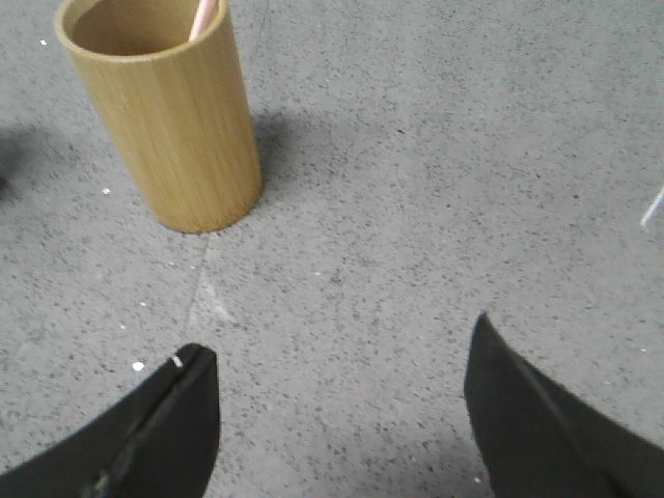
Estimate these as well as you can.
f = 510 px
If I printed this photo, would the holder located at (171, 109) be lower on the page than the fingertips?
No.

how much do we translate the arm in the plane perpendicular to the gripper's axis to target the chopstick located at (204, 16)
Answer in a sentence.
You point straight at the chopstick located at (204, 16) after moving 0.066 meters to the left and 0.084 meters up.

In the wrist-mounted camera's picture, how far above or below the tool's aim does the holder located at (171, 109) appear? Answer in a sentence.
According to the wrist camera, the holder located at (171, 109) sits relative to the claw's center line at 0.042 meters up.

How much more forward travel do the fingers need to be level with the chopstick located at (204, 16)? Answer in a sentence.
The axial distance from the jaws to the chopstick located at (204, 16) is 0.180 meters.

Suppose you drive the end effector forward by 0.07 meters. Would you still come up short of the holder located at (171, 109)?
yes

